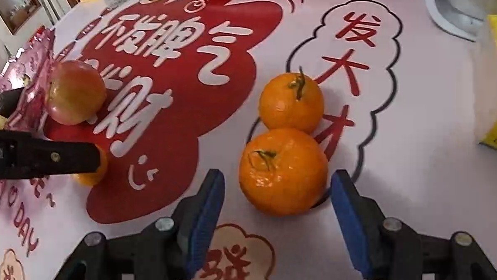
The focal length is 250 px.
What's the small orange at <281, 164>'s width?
4.2 cm.
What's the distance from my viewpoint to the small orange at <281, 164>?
11.0 cm.
